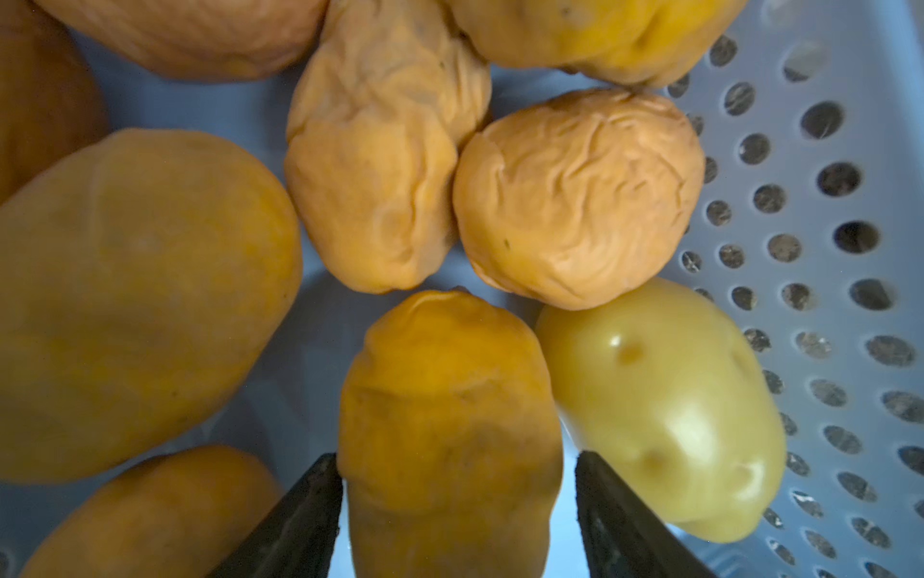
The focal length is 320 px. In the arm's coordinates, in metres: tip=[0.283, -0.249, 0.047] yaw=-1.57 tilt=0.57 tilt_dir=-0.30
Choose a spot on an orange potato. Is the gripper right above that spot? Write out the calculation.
Orange potato: at (451, 400)
Spot straight below the gripper: (458, 470)
Offset right in the image ~ -0.006 m
Offset up in the image ~ 0.025 m
Image right, in the arm's axes = (cos(yaw), sin(yaw)) = (cos(-1.57), sin(-1.57)) = (0.001, -1.000)
Image up, in the arm's axes = (-sin(yaw), cos(yaw)) = (1.000, 0.001)
Move = offset right * image right + offset up * image up = -0.006 * (0.001, -1.000) + 0.025 * (1.000, 0.001) = (0.025, 0.006) m
Goal = tip + move = (0.283, -0.249) + (0.025, 0.006) = (0.308, -0.243) m
Distance to move = sqrt(0.025**2 + 0.006**2) = 0.026 m
Lined up (within 0.02 m)? 0.026 >= 0.02, so no
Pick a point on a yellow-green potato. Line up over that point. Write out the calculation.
Yellow-green potato: at (660, 410)
Spot straight below the gripper: (458, 470)
Offset right in the image ~ 0.056 m
Offset up in the image ~ 0.017 m
Image right, in the arm's axes = (cos(yaw), sin(yaw)) = (cos(-1.57), sin(-1.57)) = (0.001, -1.000)
Image up, in the arm's axes = (-sin(yaw), cos(yaw)) = (1.000, 0.001)
Move = offset right * image right + offset up * image up = 0.056 * (0.001, -1.000) + 0.017 * (1.000, 0.001) = (0.017, -0.056) m
Goal = tip + move = (0.283, -0.249) + (0.017, -0.056) = (0.300, -0.305) m
Distance to move = sqrt(0.017**2 + (-0.056)**2) = 0.059 m
Lined up already (within 0.02 m)? 0.059 >= 0.02, so no
